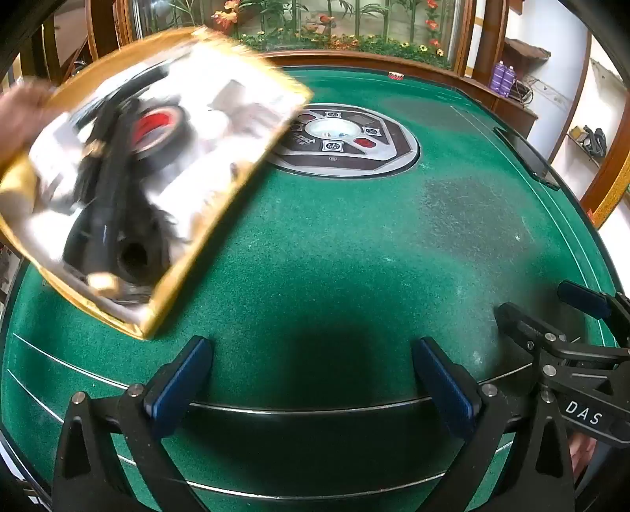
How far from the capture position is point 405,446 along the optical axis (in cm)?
8.7

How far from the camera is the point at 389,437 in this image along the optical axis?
90 mm

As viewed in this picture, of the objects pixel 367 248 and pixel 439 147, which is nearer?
pixel 367 248

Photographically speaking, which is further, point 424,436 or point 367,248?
point 367,248

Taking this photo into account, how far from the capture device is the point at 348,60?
2.839ft

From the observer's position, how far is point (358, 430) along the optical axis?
9.3 centimetres

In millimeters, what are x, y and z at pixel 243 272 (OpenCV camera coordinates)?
(-41, 4, 139)

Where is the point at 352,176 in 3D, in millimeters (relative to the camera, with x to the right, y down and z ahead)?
(33, -74, 192)

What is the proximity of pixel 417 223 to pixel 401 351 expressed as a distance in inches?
3.79

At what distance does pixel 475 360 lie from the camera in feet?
0.357

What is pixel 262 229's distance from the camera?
0.158m

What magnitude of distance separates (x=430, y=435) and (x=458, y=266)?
110 mm

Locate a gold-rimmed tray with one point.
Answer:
(190,190)

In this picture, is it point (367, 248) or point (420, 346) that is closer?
point (420, 346)

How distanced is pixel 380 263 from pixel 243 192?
0.117 metres

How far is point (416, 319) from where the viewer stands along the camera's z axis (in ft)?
0.407

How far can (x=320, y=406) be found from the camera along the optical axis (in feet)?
0.326

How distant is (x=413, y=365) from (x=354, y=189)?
13.4 cm
